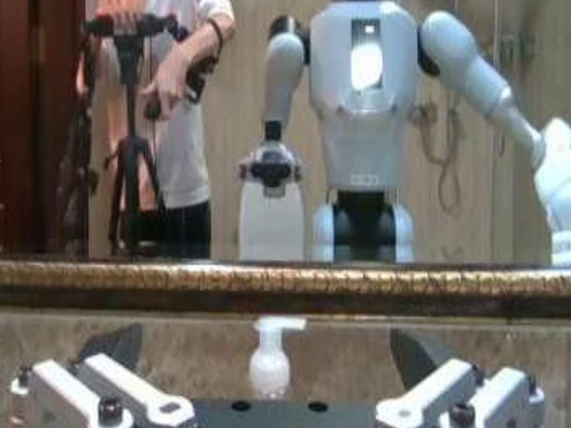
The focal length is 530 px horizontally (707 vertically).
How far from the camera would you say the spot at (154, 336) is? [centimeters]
54.3 centimeters.
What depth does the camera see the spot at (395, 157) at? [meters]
0.806 meters.
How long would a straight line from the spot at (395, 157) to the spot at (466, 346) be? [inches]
12.1 inches.
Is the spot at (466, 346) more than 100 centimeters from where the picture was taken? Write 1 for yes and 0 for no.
0
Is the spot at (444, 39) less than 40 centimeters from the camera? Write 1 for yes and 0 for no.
0
